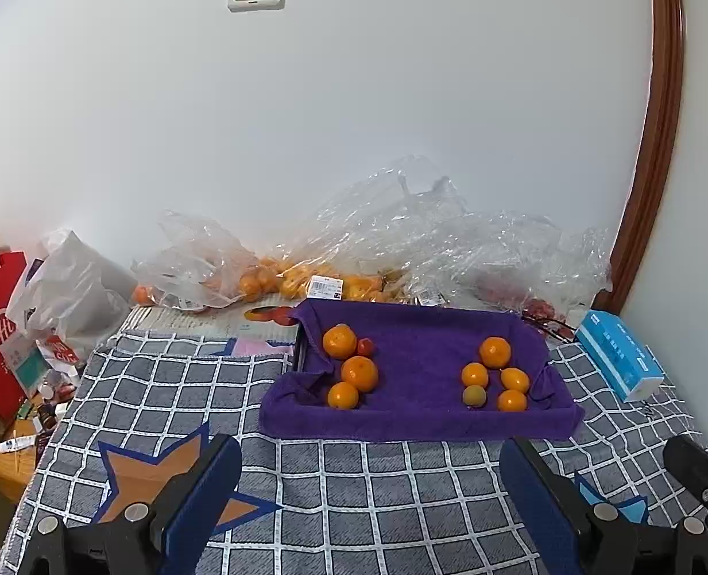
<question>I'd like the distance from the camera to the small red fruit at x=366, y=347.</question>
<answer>Estimated at 42.4 cm.</answer>
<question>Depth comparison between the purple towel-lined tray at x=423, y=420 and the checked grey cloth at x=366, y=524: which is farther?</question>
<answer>That would be the purple towel-lined tray.</answer>
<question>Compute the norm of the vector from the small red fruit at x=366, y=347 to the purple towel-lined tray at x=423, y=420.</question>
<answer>roughly 13.0 cm</answer>
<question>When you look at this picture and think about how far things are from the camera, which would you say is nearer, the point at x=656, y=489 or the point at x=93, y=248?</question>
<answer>Closer: the point at x=656, y=489</answer>
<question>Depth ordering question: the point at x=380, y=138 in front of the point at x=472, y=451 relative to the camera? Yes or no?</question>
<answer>no</answer>
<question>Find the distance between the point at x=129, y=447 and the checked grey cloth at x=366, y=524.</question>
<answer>My estimate is 24.2 cm.</answer>
